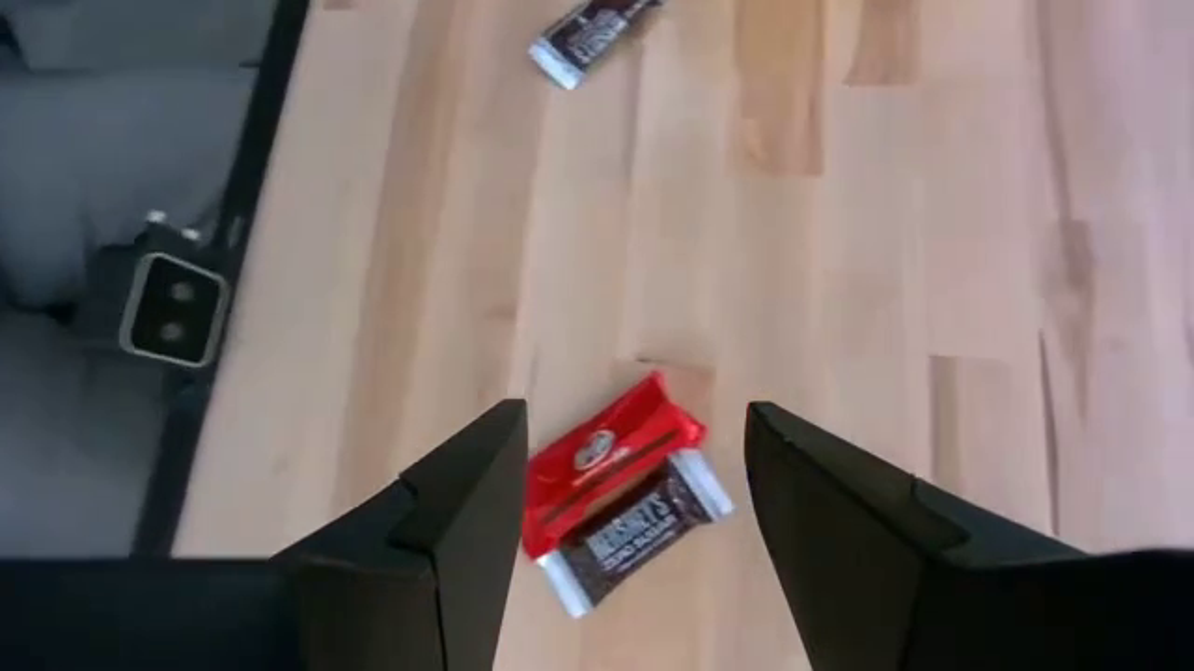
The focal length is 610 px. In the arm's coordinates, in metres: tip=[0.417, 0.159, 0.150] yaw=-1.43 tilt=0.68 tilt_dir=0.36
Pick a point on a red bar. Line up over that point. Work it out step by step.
Red bar: at (601, 453)
Spot straight below the gripper: (680, 482)
Error right in the image ≈ -0.030 m
Error up in the image ≈ 0.011 m
Image right, in the arm's axes = (cos(yaw), sin(yaw)) = (cos(-1.43), sin(-1.43)) = (0.140, -0.990)
Image up, in the arm's axes = (-sin(yaw), cos(yaw)) = (0.990, 0.140)
Move = error right * image right + error up * image up = -0.030 * (0.140, -0.990) + 0.011 * (0.990, 0.140) = (0.007, 0.031) m
Goal = tip + move = (0.417, 0.159) + (0.007, 0.031) = (0.424, 0.190) m
Length of the move = sqrt(0.007^2 + 0.031^2) = 0.032 m
Lined up before the move (within 0.02 m)? 0.032 >= 0.02, so no
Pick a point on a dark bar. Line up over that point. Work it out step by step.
Dark bar: at (633, 534)
Spot straight below the gripper: (680, 482)
Error right in the image ≈ -0.019 m
Error up in the image ≈ -0.020 m
Image right, in the arm's axes = (cos(yaw), sin(yaw)) = (cos(-1.43), sin(-1.43)) = (0.140, -0.990)
Image up, in the arm's axes = (-sin(yaw), cos(yaw)) = (0.990, 0.140)
Move = error right * image right + error up * image up = -0.019 * (0.140, -0.990) + (-0.020) * (0.990, 0.140) = (-0.022, 0.016) m
Goal = tip + move = (0.417, 0.159) + (-0.022, 0.016) = (0.395, 0.175) m
Length of the move = sqrt((-0.022)^2 + 0.016^2) = 0.027 m
Lined up before the move (within 0.02 m)? 0.027 >= 0.02, so no
